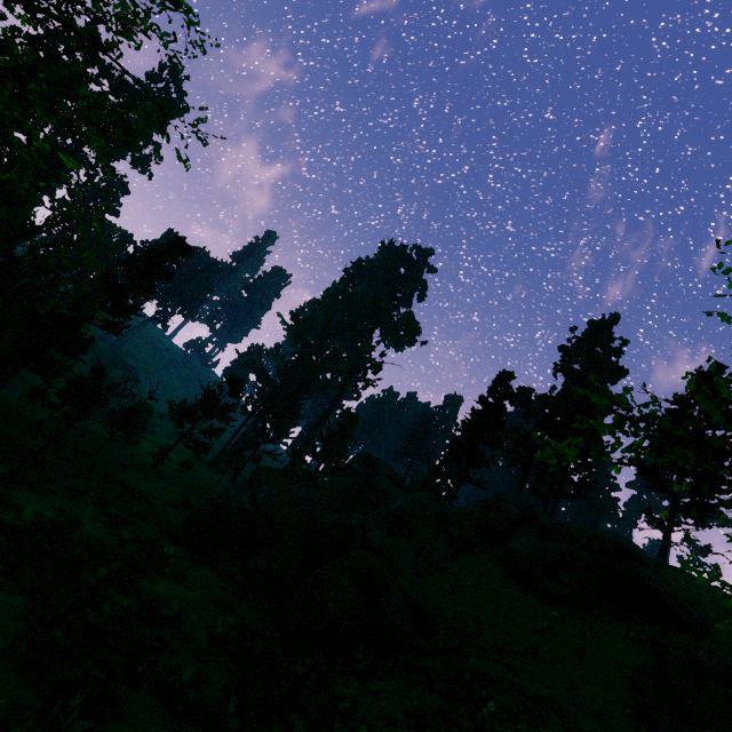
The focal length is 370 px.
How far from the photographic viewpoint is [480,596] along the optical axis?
19000 mm

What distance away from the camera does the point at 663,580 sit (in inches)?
704

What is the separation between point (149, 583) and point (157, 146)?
274ft

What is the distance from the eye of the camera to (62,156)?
10109 millimetres

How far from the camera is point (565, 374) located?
2122 inches

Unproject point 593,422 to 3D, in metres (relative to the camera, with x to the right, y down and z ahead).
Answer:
(3.95, 0.99, 6.38)

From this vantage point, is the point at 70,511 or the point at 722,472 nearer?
the point at 722,472

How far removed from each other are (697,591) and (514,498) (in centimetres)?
954

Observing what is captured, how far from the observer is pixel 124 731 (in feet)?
17.8

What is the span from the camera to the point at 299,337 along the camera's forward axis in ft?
260

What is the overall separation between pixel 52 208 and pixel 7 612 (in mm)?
95729

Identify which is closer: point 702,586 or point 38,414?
point 702,586

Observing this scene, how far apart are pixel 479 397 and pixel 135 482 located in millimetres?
31901

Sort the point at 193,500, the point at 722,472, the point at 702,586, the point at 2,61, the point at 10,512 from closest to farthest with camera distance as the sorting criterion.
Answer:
the point at 722,472
the point at 10,512
the point at 2,61
the point at 702,586
the point at 193,500

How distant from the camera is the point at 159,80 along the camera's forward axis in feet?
231

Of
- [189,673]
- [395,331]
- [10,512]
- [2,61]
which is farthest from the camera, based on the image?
[395,331]

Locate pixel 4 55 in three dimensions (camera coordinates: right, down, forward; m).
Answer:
(-10.61, -9.10, 10.73)

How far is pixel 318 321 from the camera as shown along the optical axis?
71375 mm

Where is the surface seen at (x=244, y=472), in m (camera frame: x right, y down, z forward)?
(-23.26, 20.42, 69.88)

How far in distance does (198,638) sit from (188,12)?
18.4 meters

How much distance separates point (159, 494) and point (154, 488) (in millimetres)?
2094

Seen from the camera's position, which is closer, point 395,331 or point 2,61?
point 2,61

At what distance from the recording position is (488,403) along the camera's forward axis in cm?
3959
